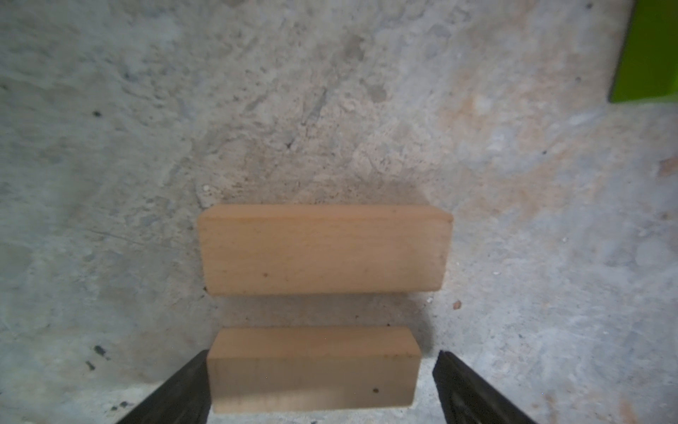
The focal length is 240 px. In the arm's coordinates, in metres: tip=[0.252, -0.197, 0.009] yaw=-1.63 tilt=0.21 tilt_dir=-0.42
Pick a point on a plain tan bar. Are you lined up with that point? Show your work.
Plain tan bar: at (314, 369)
Where the gripper would land: (324, 363)
Gap right in the picture ≈ -0.004 m
Gap up in the picture ≈ 0.008 m, ignoring height (the point only appears below the landing spot because of the viewpoint)
Picture right, in the arm's axes = (cos(yaw), sin(yaw)) = (cos(-1.63), sin(-1.63)) = (-0.059, -0.998)
Picture up, in the arm's axes = (-sin(yaw), cos(yaw)) = (0.998, -0.059)
Move = gap right × picture right + gap up × picture up = -0.004 × (-0.059, -0.998) + 0.008 × (0.998, -0.059) = (0.008, 0.004) m
Goal = tip + move = (0.252, -0.197) + (0.008, 0.004) = (0.260, -0.193) m
Distance to move = √(0.008² + 0.004²) = 0.009 m
Lined up (within 0.02 m)? 0.009 < 0.02, so yes
